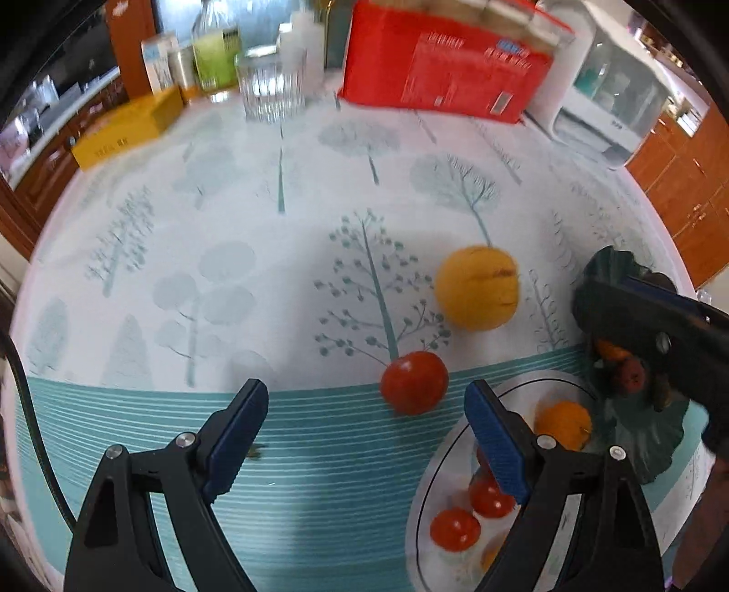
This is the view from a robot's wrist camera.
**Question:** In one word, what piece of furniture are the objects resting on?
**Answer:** Table

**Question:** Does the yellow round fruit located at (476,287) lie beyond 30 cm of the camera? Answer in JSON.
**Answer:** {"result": false}

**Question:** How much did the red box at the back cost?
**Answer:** The photo doesn't show what the red box cost, so I can't tell.

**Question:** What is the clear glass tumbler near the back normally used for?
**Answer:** It is normally used for holding drinks.

